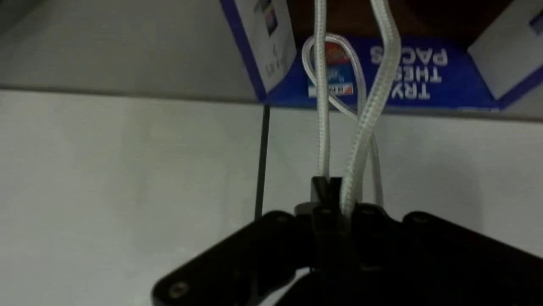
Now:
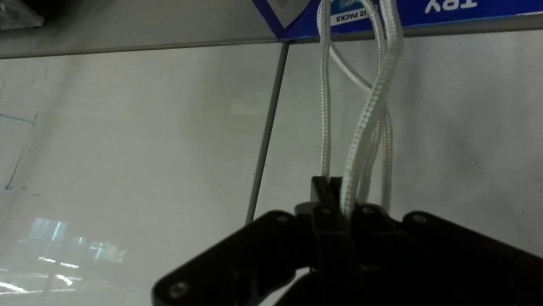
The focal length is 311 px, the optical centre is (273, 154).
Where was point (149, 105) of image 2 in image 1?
[109, 164]
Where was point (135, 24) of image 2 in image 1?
[77, 59]
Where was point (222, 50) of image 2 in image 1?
[197, 107]
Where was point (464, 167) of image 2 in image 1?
hidden
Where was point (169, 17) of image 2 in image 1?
[125, 58]
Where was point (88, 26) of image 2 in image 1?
[4, 53]
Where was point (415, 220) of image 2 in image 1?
on the gripper
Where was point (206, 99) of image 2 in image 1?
[184, 161]
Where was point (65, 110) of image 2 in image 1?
out of view
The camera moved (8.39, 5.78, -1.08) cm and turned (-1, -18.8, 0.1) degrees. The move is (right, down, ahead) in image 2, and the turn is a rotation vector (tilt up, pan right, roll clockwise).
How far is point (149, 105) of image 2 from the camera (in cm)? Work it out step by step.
In image 1: (109, 164)
Lens distortion: small
With the camera's turn undone = (109, 164) rotated by (1, 18.8, -0.1) degrees = (224, 158)
Shift in x = 224 − 149 = 75 px
Pixels from centre = 224 − 273 = -49 px
Depth = (focal length × move right − pixels from centre × move ahead) / shift = (311 × 8.39 − (-49) × (-1.08)) / 75 = (2609.29 − 52.92) / 75 = 2556.37 / 75 = 34.1 cm
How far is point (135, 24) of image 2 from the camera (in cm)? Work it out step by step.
In image 1: (77, 59)
Lens distortion: small
With the camera's turn undone = (77, 59) rotated by (1, 18.8, -0.1) degrees = (198, 66)
Shift in x = 198 − 135 = 63 px
Pixels from centre = 198 − 273 = -75 px
Depth = (focal length × move right − pixels from centre × move ahead) / shift = (311 × 8.39 − (-75) × (-1.08)) / 63 = (2609.29 − 81) / 63 = 2528.29 / 63 = 40.1 cm
